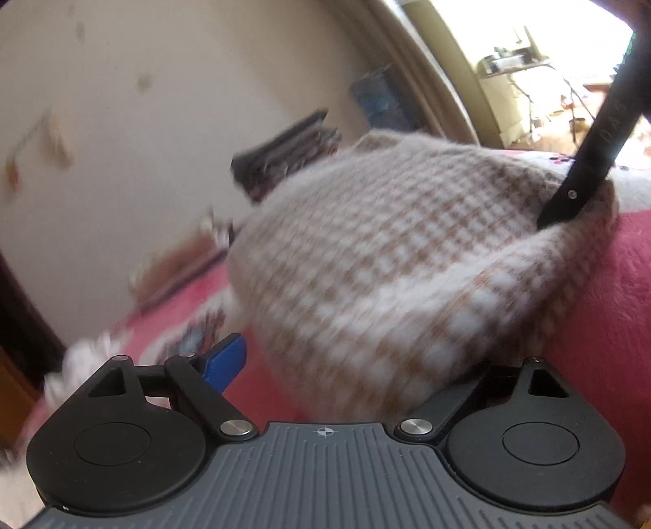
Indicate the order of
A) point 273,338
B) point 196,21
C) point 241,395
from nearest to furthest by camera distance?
point 273,338 → point 241,395 → point 196,21

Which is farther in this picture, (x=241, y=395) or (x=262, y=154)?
(x=262, y=154)

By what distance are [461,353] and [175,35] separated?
187.5 centimetres

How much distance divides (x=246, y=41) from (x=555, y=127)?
1.893 meters

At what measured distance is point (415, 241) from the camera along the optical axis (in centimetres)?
14.3

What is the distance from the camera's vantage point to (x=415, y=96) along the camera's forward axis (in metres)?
1.365

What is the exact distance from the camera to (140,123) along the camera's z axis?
1.239 meters

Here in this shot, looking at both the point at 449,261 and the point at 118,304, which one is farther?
the point at 118,304

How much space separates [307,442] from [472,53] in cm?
192.7

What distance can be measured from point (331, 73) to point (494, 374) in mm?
1784

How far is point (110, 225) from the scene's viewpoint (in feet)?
4.355

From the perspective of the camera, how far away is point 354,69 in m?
1.493

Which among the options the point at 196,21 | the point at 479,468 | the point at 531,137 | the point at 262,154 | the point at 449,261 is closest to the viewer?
the point at 479,468

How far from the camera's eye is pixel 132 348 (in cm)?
46.0

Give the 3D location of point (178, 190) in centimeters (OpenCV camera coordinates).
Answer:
(-76.6, -39.5, 141.5)

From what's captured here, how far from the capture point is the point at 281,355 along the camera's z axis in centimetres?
14.8

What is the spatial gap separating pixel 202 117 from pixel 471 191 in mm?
1566

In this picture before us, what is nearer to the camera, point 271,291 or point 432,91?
point 271,291

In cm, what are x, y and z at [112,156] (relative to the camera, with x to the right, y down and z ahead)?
(-112.9, -57.9, 123.3)

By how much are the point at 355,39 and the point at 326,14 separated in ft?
0.831

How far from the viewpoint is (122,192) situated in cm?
131.0

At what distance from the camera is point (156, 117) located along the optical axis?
1.263 metres

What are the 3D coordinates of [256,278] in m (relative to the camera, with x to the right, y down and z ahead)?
(-0.046, 0.008, 0.197)
